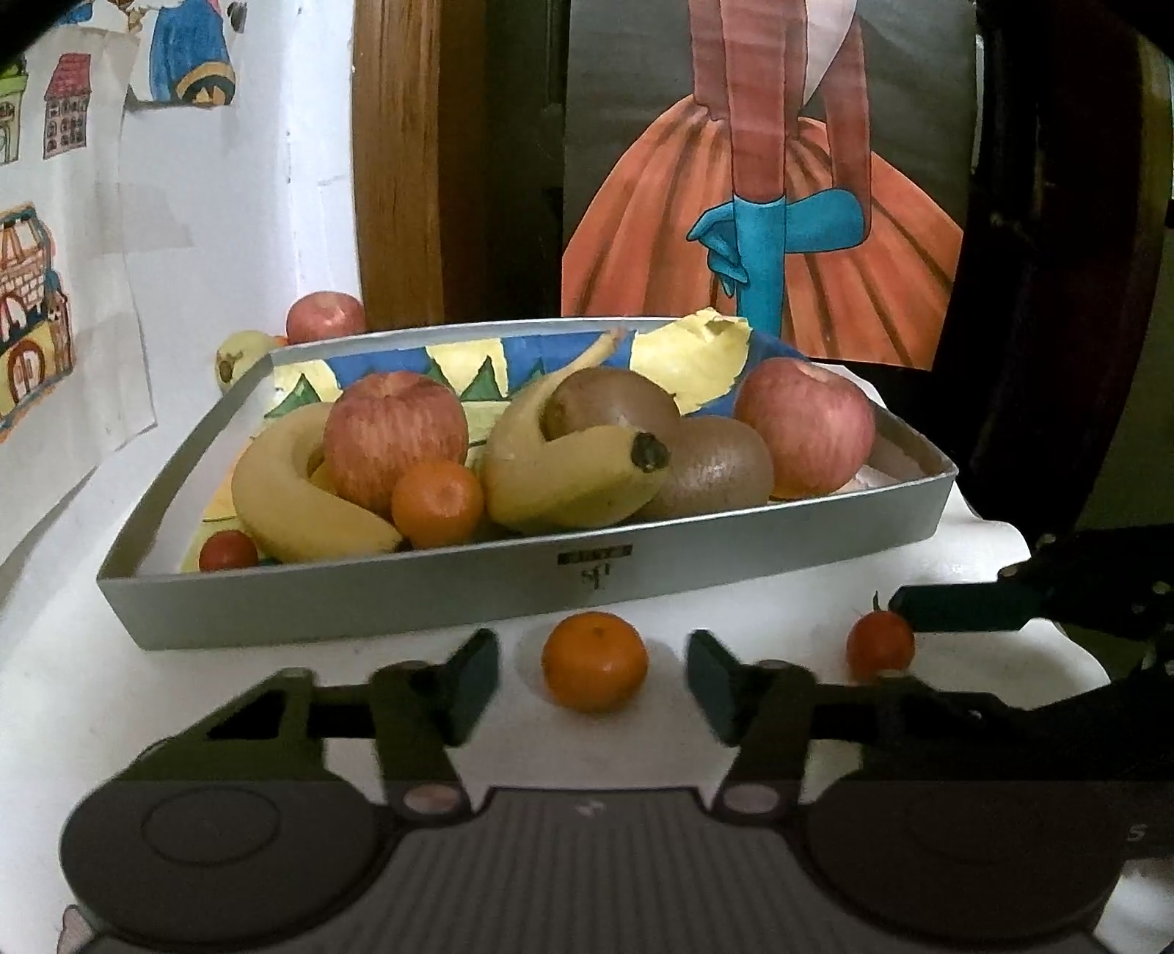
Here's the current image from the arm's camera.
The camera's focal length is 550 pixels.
Between the box and the banana at column 295, row 521, the greater distance from the camera belongs to the banana.
A gripper closing on the small orange at column 593, row 657 needs an opening of about 31 mm.
Comparing how far the pinkish-red apple at column 813, row 419 and the small orange at column 593, row 657 are from the camera, the nearer is the small orange.
